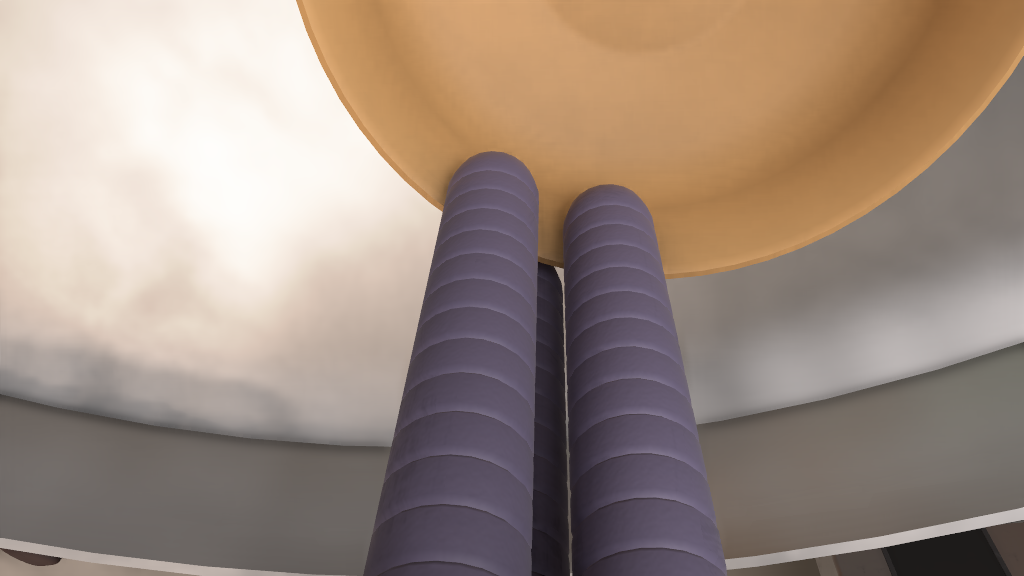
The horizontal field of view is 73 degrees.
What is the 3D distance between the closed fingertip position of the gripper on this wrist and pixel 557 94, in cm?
2.6

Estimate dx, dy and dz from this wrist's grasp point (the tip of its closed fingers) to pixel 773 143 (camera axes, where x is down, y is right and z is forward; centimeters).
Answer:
(-1.4, 4.6, -0.2)

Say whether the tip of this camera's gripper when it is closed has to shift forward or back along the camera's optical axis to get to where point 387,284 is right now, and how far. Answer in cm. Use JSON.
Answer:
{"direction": "forward", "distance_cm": 9.7}

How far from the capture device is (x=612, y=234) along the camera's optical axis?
0.378ft

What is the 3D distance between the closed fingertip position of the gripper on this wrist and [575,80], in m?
0.029

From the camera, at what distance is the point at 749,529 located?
0.799 ft

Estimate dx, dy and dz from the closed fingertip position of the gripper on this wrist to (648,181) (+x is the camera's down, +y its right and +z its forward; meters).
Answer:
(-0.008, 0.022, 0.003)

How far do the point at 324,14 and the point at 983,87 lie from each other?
107 mm

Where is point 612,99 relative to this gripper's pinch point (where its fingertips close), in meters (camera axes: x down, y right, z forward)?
(-0.025, 0.015, 0.003)

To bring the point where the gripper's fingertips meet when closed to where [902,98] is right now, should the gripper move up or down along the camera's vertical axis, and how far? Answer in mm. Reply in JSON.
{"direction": "up", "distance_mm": 19}

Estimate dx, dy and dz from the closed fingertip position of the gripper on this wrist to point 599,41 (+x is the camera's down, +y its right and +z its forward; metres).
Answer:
(-0.036, 0.012, 0.001)

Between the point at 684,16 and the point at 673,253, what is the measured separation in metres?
0.049

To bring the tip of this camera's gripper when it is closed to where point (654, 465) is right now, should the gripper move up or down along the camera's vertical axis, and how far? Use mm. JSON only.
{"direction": "down", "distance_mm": 34}

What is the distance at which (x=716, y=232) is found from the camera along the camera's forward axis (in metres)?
0.130

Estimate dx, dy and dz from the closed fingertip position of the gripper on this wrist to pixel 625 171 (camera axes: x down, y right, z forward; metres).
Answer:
(-0.010, 0.018, 0.004)

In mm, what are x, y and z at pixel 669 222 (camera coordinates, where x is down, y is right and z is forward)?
(-13, 31, 135)

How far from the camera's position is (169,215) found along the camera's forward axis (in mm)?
224

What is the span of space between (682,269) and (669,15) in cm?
5.2

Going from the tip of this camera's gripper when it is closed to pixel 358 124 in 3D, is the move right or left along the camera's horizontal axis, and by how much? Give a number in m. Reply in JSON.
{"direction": "left", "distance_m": 0.032}

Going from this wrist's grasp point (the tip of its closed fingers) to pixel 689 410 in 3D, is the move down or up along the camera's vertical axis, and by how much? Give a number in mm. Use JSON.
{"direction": "down", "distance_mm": 30}
